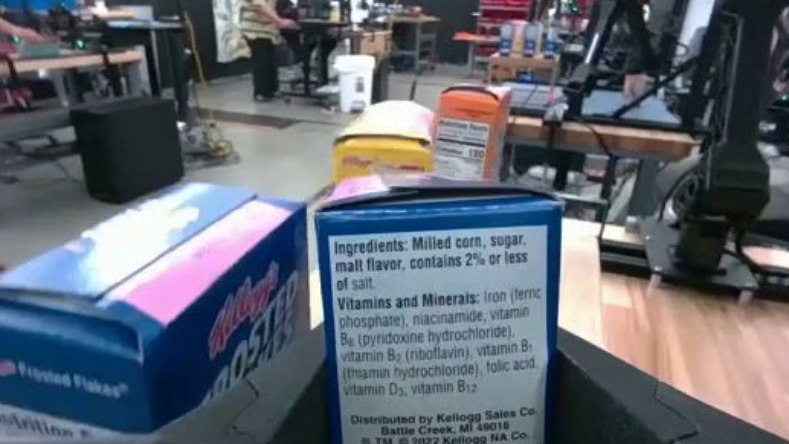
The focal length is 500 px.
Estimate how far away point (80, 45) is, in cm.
334.7
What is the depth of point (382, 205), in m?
0.08
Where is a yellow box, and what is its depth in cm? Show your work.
Position in the image: (385, 142)
Opposite edges: (335, 145), (432, 133)
Apparent span = sqrt((432 - 335)^2 + (145 - 133)^2) = 98 px
True span: about 4.1 cm
Depth = focal length * true span / apparent span = 500 * 4.1 / 98 = 20.9 cm
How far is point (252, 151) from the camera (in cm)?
431.5
